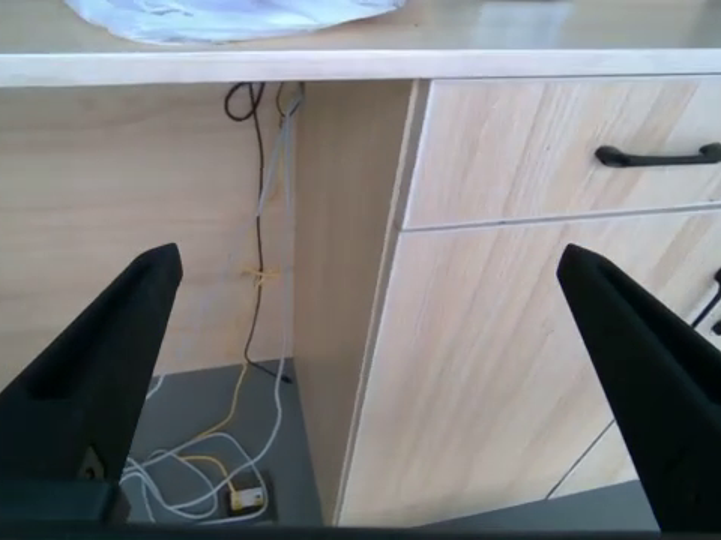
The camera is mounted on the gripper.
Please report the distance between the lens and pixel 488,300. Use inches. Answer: Approx. 19.3 in
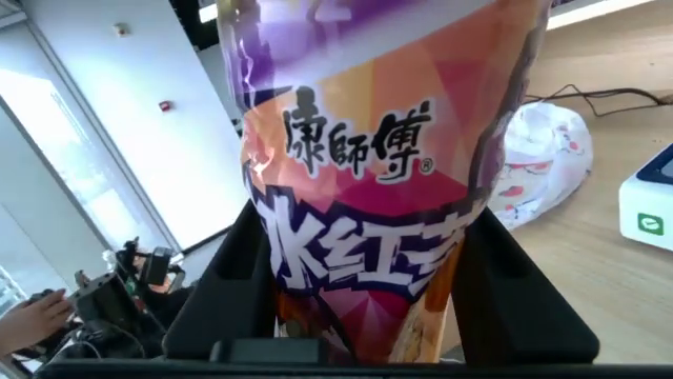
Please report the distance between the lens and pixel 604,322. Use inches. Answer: Approx. 10.0 in
